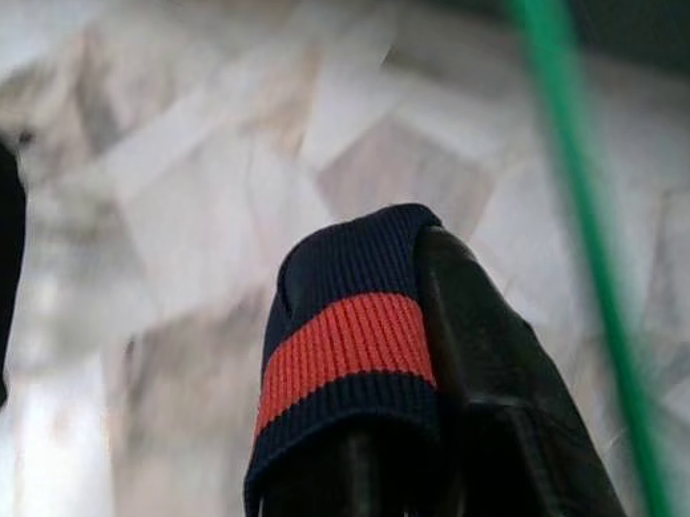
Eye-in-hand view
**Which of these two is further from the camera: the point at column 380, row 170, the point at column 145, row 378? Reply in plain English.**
The point at column 380, row 170 is the more distant one.

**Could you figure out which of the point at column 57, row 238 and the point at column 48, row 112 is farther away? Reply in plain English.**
The point at column 48, row 112, it's more distant.

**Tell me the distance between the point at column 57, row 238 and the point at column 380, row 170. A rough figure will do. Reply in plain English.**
roughly 549 mm

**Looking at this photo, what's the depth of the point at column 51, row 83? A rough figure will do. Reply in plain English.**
About 1015 mm.

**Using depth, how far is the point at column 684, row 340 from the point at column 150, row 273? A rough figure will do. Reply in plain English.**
807 mm

